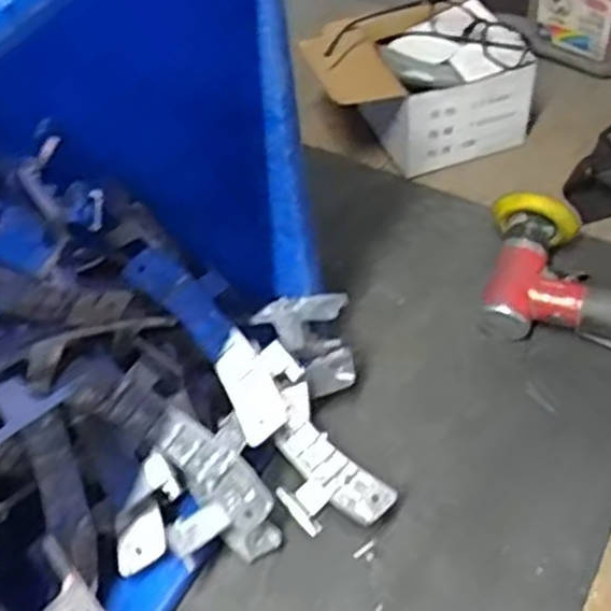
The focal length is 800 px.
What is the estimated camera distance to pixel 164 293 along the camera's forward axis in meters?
0.549

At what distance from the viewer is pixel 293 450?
548mm

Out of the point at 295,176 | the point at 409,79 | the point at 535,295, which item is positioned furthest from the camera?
the point at 409,79

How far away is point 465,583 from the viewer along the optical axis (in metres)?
0.533

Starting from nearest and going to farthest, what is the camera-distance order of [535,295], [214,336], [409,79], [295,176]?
[295,176]
[214,336]
[535,295]
[409,79]

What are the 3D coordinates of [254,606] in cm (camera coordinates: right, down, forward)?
(-3.3, 19.2, 53.2)

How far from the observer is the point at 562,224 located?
25.97 inches

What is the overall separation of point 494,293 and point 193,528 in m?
0.302

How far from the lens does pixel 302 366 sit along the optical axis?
0.577 meters

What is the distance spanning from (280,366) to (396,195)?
266mm

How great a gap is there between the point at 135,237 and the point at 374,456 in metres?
0.232

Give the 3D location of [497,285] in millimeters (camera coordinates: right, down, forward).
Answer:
(155, -17, 650)

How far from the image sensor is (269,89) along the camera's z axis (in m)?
0.437

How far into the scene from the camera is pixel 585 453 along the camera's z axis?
57.5 centimetres

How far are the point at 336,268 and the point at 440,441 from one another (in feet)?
0.603

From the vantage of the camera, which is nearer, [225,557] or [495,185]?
[225,557]

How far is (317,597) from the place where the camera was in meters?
0.534

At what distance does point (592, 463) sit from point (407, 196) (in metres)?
0.306

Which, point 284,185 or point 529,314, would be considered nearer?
point 284,185

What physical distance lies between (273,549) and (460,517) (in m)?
0.129

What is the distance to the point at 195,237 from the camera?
0.583 m

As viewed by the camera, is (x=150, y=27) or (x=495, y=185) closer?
(x=150, y=27)

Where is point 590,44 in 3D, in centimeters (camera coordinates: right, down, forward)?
(30.4, -27.8, 83.6)
